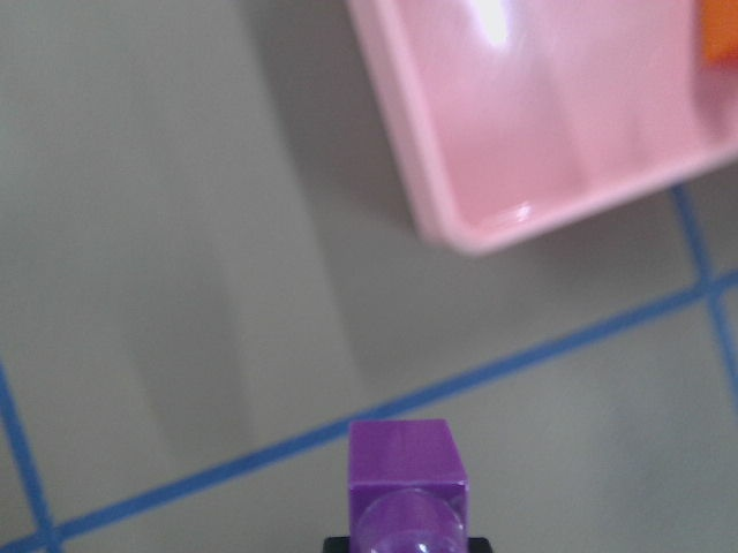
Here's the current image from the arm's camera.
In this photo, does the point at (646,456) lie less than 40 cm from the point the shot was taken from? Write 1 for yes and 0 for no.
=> 1
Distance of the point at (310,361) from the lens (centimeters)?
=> Roughly 31 cm from the viewpoint.
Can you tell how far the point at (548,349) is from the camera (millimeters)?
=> Roughly 320 mm.
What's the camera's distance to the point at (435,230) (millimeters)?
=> Around 300 mm.
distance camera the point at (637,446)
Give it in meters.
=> It's 0.32 m away.
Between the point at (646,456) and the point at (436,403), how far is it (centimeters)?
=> Just about 13 cm.
